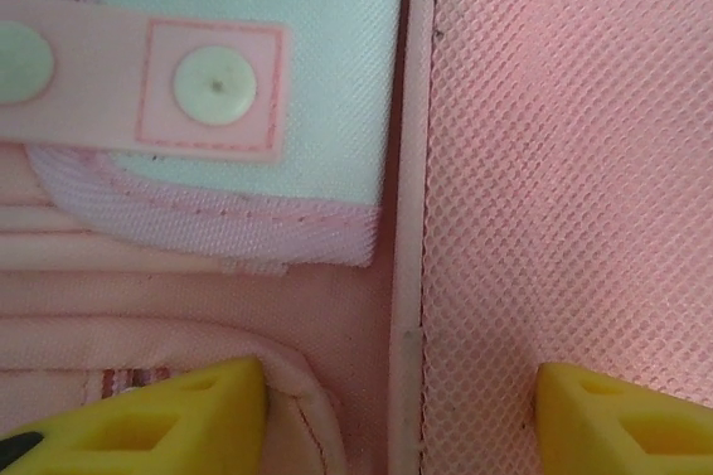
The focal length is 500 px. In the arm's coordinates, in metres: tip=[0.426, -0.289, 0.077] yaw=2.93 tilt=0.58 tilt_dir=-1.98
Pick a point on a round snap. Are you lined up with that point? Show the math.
Round snap: at (216, 86)
Going straight down, the gripper lands at: (399, 386)
Error right in the image ≈ -0.034 m
Error up in the image ≈ 0.054 m
Image right, in the arm's axes = (cos(yaw), sin(yaw)) = (cos(2.93), sin(2.93)) = (-0.978, 0.210)
Image up, in the arm's axes = (-sin(yaw), cos(yaw)) = (-0.210, -0.978)
Move = error right × image right + error up × image up = -0.034 × (-0.978, 0.210) + 0.054 × (-0.210, -0.978) = (0.022, -0.060) m
Goal = tip + move = (0.426, -0.289) + (0.022, -0.060) = (0.448, -0.349) m
Distance to move = √(0.022² + (-0.060)²) = 0.064 m
Lined up (within 0.02 m)? 0.064 ≥ 0.02, so no
